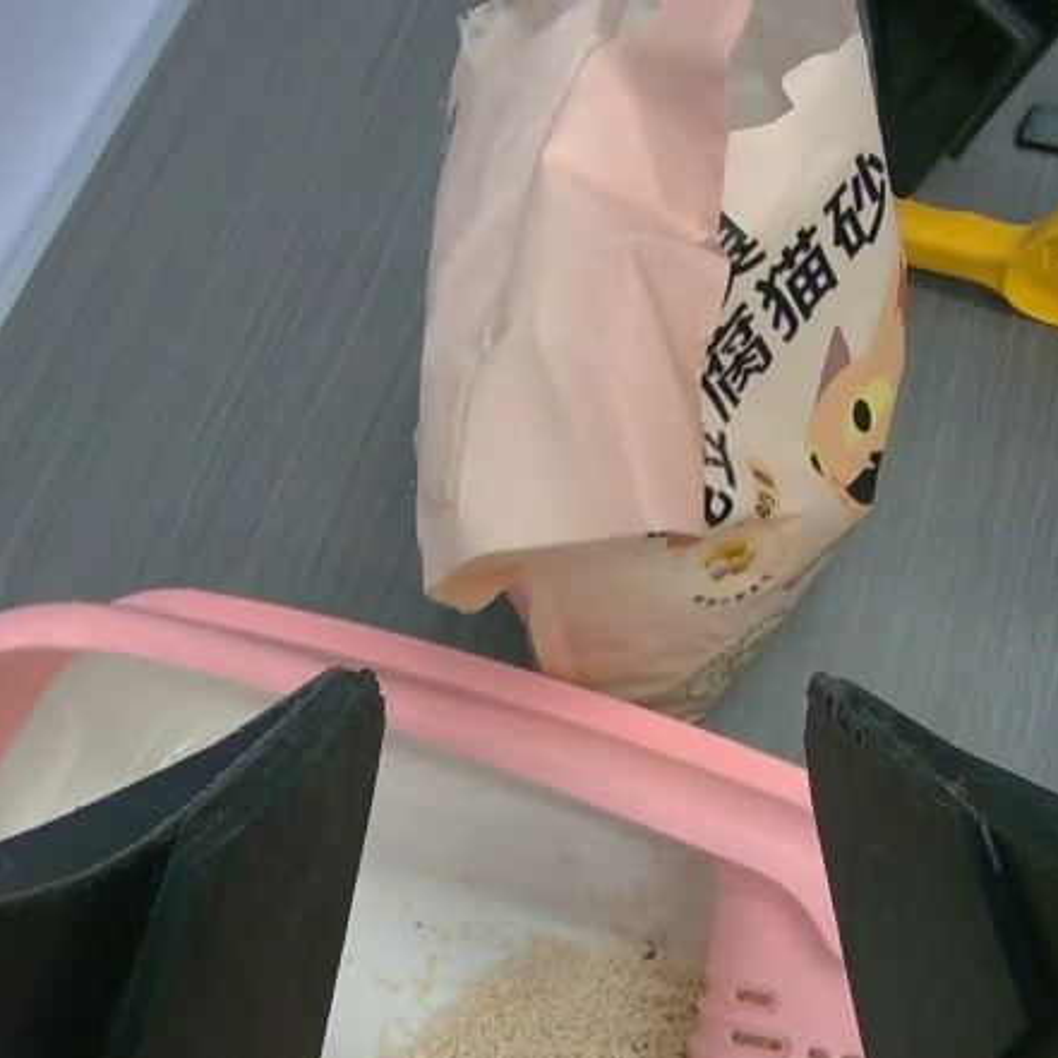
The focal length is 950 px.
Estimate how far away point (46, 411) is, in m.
0.497
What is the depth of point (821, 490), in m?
0.305
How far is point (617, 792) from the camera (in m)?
0.288
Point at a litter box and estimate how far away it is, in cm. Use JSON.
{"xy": [58, 718], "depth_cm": 37.0}
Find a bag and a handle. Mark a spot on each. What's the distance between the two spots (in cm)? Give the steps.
Bag: pixel (670, 274), depth ≈ 17.2 cm
Handle: pixel (963, 245), depth ≈ 42.6 cm
Difference across the image ≈ 17.8 cm
Depth difference = 42.6 - 17.2 = 25.4 cm
Straight-line distance = √(difference across the image² + depth difference²) = √(17.8² + 25.4²) = 31.0 cm
